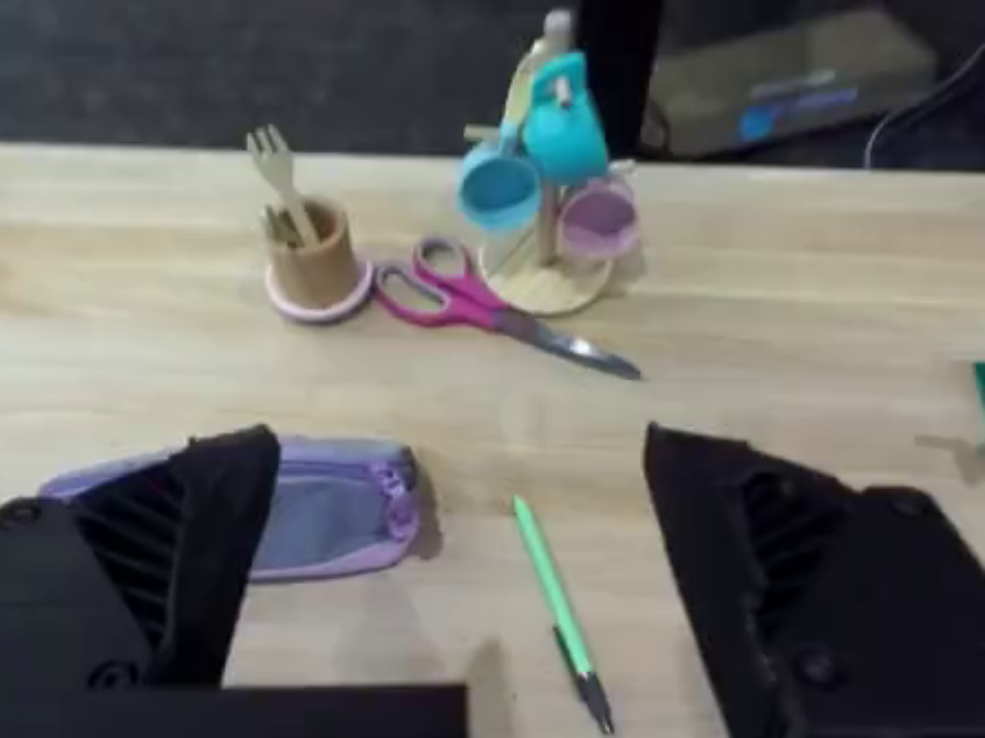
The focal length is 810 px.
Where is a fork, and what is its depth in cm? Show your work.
Pixel: (277, 175)
Endpoints: (258, 128), (315, 243)
Span in the image = sqrt((315 - 258)^2 + (243 - 128)^2) = 128 px
True span: about 8.6 cm
Distance from the camera = focal length * true span / span in the image = 810 * 8.6 / 128 = 54.4 cm
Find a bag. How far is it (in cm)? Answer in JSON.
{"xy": [345, 509], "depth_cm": 45.4}
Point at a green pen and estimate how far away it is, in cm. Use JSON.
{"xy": [566, 628], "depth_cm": 47.1}
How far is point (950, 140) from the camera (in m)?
1.820
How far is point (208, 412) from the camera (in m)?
0.564
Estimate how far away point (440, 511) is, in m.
0.520
